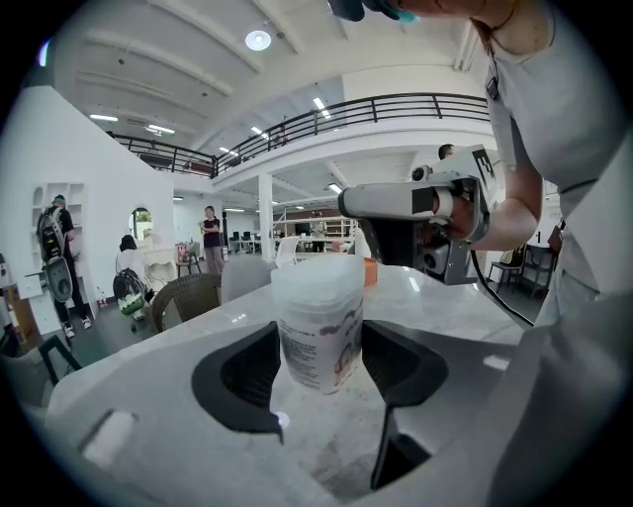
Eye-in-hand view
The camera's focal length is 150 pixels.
Operator: I'd like the distance from the camera to the spot at pixel <332, 171>.
Robot: ~3.54 metres
Operator: Figure out whether the spot at pixel <271, 114> or the spot at pixel <426, 151> is nearer the camera.
Robot: the spot at pixel <426, 151>
Operator: What's the distance between the spot at pixel <193, 161> and the spot at pixel <271, 114>?
Robot: ~3.65 metres
Operator: Can you estimate how far the spot at pixel <426, 151> is from the spot at pixel <263, 300>?
Robot: ~3.33 metres
Operator: Find the real distance, not the image one, between the spot at pixel <213, 213> and the spot at pixel <212, 254>.
Robot: ~0.80 metres
Operator: I need the depth offset of the spot at pixel <193, 161> relative to the spot at pixel <213, 213>, please.
Robot: ~0.94 metres
Operator: Tell me the distance between the camera and the spot at pixel <263, 300>.
Robot: ~0.38 metres
